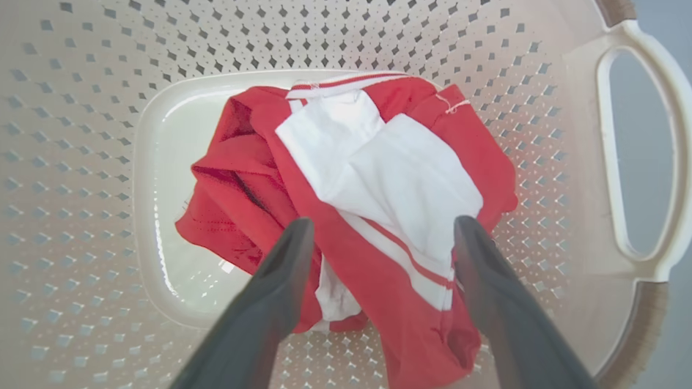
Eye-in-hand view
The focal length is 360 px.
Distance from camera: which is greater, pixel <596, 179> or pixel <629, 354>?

Pixel <596, 179>.

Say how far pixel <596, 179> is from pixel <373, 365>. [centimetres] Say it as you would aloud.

Seventeen centimetres.

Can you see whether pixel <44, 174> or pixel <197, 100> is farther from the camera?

Pixel <197, 100>.

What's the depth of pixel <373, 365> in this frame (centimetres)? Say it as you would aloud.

Twenty-two centimetres.

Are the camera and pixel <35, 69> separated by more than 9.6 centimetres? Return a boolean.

True

